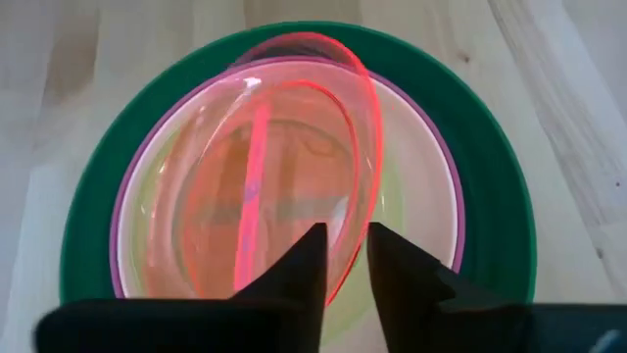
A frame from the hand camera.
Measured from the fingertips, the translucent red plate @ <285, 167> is 4 inches away.
